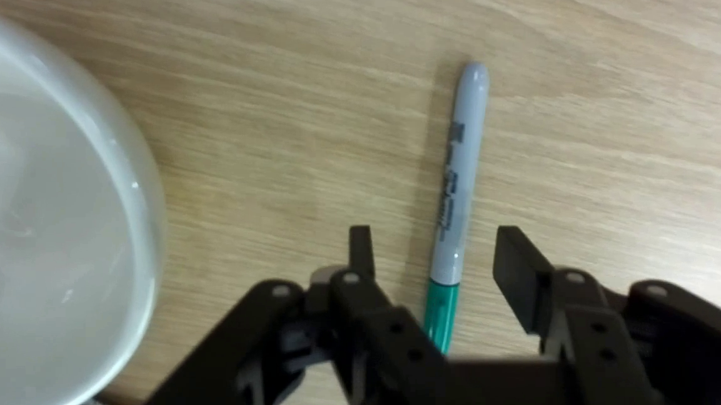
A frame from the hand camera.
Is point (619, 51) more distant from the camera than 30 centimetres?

no

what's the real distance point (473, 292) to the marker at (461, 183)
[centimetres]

around 5.2 centimetres

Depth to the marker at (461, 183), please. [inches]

around 6.9 inches

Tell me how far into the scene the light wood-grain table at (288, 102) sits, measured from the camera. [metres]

around 0.168 metres

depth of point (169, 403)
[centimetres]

around 8.1 centimetres

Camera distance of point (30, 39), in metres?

around 0.111 metres

